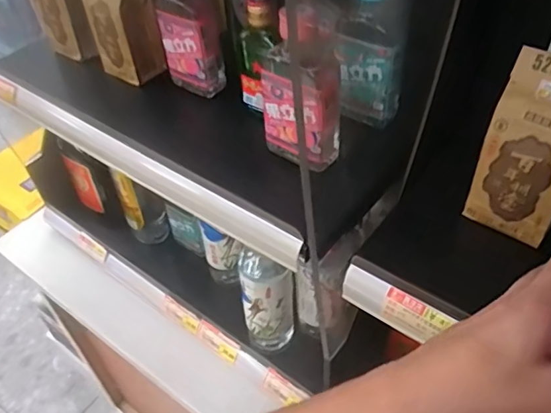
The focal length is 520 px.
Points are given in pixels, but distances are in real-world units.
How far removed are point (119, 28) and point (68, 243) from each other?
0.391 meters

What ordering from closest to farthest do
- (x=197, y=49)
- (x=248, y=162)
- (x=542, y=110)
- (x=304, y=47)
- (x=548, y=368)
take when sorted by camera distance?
1. (x=548, y=368)
2. (x=542, y=110)
3. (x=304, y=47)
4. (x=197, y=49)
5. (x=248, y=162)

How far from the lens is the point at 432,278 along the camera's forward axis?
19.50 inches

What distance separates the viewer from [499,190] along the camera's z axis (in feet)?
1.388

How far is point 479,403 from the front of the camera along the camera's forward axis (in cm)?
26.2

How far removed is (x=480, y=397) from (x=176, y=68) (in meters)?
0.482

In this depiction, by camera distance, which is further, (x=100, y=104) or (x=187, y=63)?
(x=100, y=104)

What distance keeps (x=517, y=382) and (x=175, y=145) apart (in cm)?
50.0

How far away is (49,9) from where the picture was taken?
0.647 m

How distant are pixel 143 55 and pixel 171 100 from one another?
0.063 metres

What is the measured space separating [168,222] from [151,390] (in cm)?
61.0

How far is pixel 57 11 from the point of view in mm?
651

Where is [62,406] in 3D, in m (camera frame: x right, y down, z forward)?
(-0.607, 0.571, 1.456)

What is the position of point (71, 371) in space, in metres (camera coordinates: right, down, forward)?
(-0.604, 0.488, 1.511)

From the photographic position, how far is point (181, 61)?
0.594 metres

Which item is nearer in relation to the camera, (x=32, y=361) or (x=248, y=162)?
(x=248, y=162)

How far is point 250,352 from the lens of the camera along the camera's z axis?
696 millimetres

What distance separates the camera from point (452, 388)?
0.266 m

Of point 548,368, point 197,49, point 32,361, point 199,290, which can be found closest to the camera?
point 548,368

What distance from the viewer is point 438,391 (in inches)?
10.50

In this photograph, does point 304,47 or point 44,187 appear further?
point 44,187

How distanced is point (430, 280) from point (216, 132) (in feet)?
1.027

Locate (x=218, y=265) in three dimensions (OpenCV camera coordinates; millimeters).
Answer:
(-83, 85, 740)
